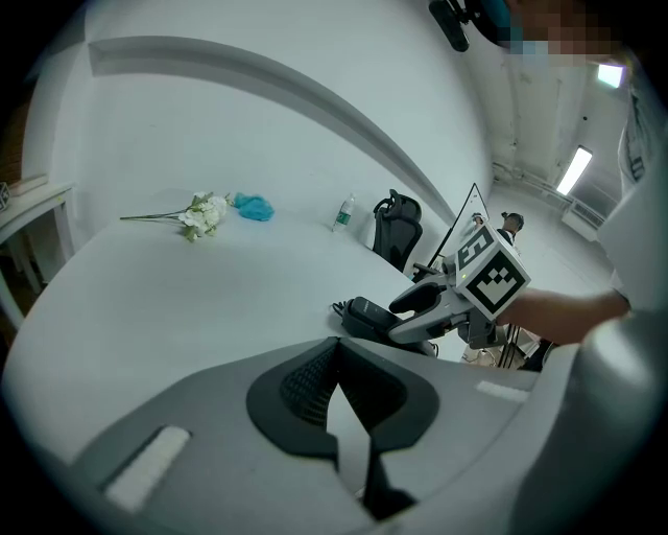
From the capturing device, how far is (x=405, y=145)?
1016 millimetres

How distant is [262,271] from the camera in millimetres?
318

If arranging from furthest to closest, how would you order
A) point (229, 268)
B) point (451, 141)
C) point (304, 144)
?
point (451, 141), point (304, 144), point (229, 268)

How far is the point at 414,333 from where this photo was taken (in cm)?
18.3

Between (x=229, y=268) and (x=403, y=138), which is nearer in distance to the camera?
(x=229, y=268)

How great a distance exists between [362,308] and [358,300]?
19 millimetres

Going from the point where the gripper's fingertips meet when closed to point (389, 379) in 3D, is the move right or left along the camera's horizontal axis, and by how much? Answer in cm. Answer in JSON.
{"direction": "right", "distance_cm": 1.7}

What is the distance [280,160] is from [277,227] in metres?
0.519

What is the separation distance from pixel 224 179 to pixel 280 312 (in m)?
0.870

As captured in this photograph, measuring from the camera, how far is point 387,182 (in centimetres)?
127.1

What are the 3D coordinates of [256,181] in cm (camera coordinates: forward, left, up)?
(78.7, 45.6, 47.4)

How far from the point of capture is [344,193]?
1.125m

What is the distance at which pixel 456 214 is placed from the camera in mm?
2029

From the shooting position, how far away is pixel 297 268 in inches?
15.24

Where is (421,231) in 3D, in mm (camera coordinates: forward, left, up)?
(1000, -589, 225)

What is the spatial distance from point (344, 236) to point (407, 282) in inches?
16.52

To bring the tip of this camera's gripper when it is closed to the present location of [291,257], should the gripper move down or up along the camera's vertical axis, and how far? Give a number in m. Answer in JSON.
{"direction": "up", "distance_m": 0.071}

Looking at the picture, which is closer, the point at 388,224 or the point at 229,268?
the point at 229,268

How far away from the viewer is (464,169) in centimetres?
162.6

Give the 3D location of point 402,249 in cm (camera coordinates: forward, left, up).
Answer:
(116.4, -51.5, 11.4)

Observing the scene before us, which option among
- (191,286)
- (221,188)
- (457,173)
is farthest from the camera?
(457,173)

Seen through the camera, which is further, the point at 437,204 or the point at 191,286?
the point at 437,204

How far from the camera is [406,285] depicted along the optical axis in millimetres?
557

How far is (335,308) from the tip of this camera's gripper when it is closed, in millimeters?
188

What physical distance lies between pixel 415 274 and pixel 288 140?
1.329 meters

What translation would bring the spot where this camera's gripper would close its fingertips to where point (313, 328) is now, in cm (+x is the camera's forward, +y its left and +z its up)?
(13.5, 4.4, -5.2)

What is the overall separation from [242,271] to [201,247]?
0.123 m
